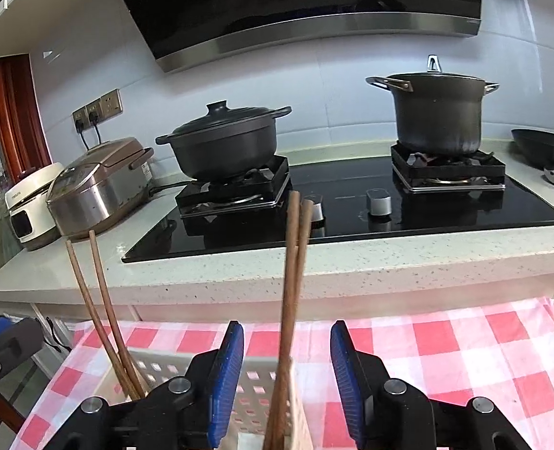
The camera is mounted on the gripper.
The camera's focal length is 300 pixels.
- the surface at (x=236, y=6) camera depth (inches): 23.2
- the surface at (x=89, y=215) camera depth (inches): 25.5
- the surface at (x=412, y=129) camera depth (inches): 20.1
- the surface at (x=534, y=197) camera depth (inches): 16.0
